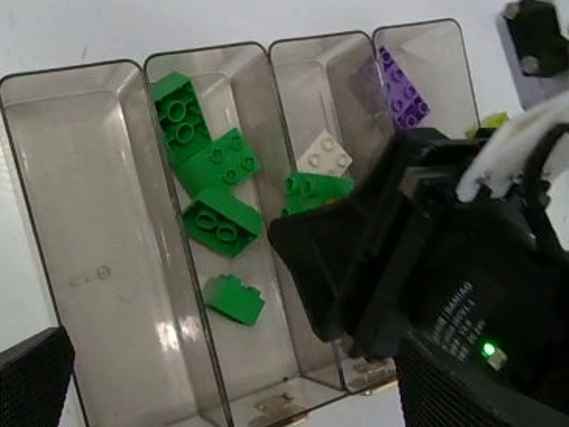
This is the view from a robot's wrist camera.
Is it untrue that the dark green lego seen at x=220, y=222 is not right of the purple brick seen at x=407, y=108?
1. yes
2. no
2
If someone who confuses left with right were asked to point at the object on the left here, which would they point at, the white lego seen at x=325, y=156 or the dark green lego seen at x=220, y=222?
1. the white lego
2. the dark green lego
1
